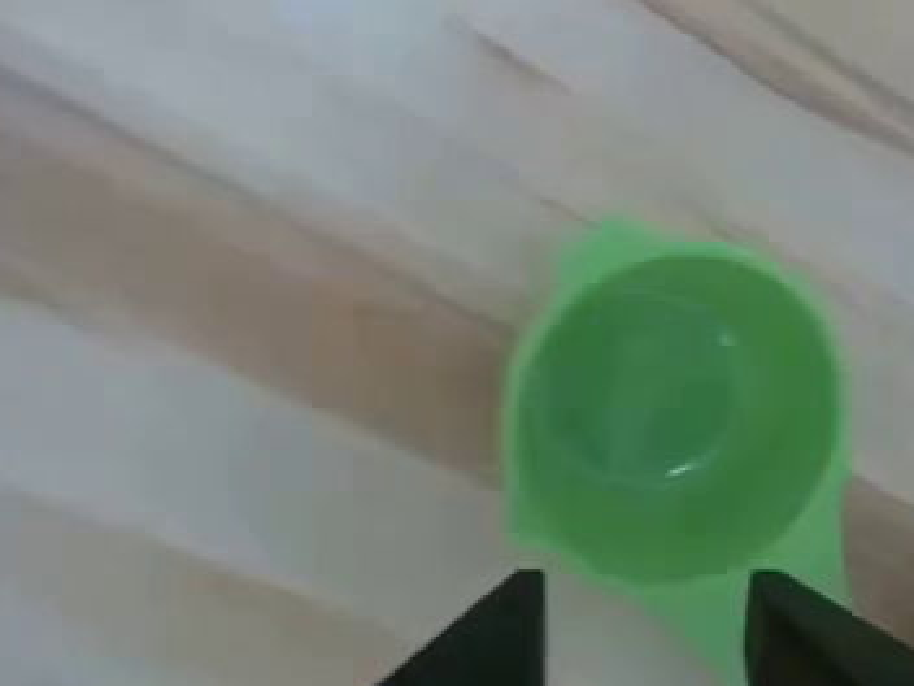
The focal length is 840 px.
what's the forward distance to the green cup at <679, 406> from the fingertips along the gripper's axis
(Unit: m)
0.105 metres.

Where does the green cup at <679, 406> sit laterally compared with the fingertips (m)?
Right: 0.015 metres.

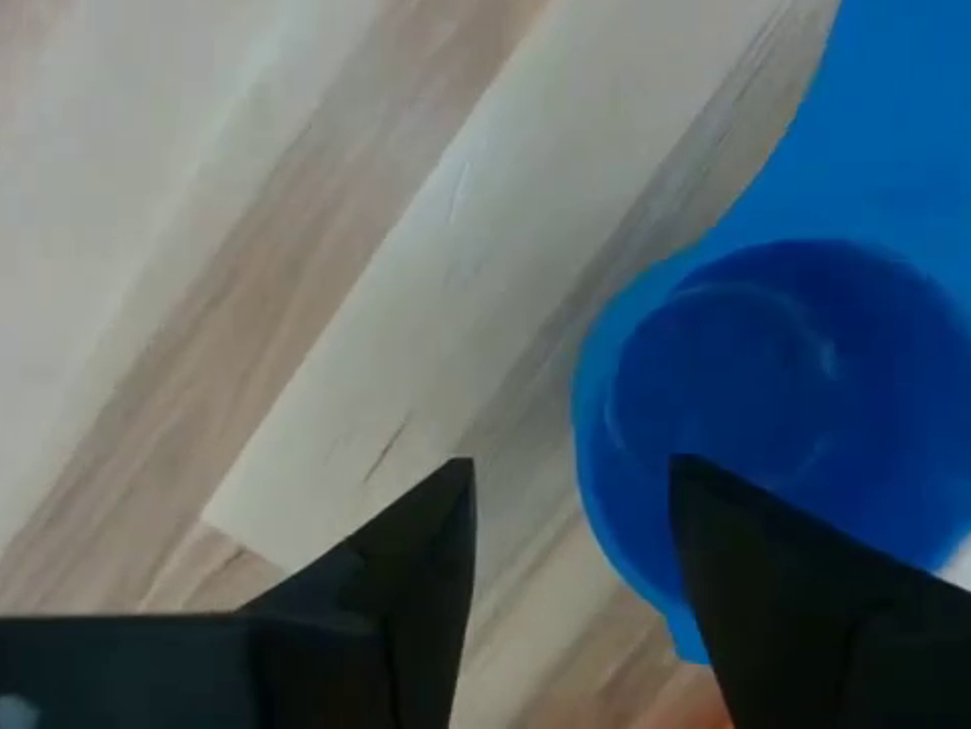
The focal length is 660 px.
what's the forward distance to the blue measuring cup at <810, 406> from the fingertips along the gripper's axis
(Unit: m)
0.049 metres.

Where does the blue measuring cup at <810, 406> sit laterally compared with the fingertips (m)?
Right: 0.062 metres.

